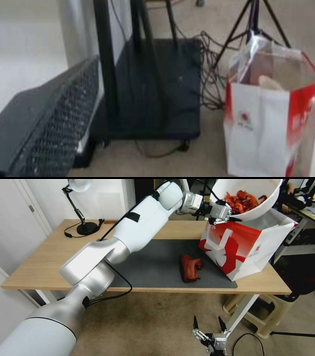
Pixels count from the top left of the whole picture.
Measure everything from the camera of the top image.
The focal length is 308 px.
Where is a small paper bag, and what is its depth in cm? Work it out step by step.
Pixel: (268, 120)
Opposite edges: (225, 97), (306, 123)
Size in the image = sqrt((306 - 225)^2 + (123 - 97)^2) = 85 px
Actual size ≈ 27.7 cm
Depth = focal length * actual size / size in the image = 308 * 27.7 / 85 = 100.4 cm
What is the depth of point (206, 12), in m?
2.165
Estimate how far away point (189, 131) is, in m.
1.152
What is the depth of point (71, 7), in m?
1.071
